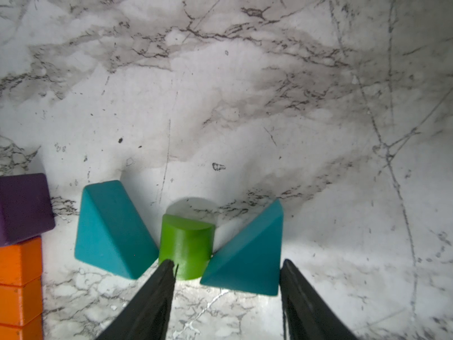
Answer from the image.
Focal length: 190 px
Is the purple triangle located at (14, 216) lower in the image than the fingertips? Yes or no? No
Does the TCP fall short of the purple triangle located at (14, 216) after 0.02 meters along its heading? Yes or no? Yes
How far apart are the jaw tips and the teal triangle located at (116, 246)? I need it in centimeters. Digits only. 6.6
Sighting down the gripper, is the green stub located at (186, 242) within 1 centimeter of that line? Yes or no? No
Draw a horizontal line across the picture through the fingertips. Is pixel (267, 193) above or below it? Above
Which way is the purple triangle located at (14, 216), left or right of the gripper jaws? left
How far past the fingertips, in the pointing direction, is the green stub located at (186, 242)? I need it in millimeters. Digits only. 20
